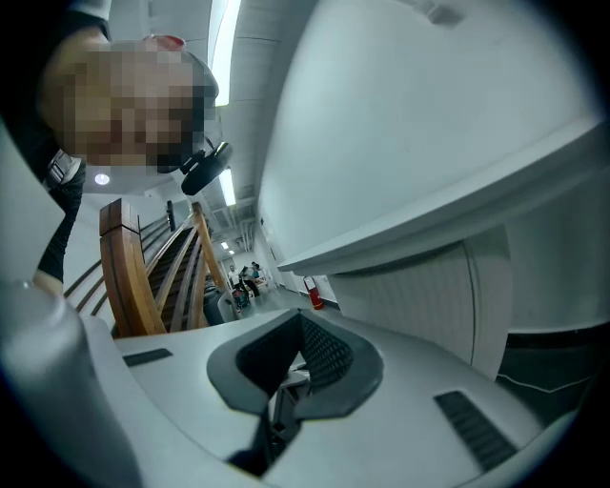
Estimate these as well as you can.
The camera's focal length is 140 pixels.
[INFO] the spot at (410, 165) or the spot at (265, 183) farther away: The spot at (265, 183)
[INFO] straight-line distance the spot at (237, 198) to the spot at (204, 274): 2.1 m
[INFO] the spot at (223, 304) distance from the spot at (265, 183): 1.9 m
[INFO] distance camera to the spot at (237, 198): 3.3 m
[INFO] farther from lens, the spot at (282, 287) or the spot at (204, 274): The spot at (282, 287)
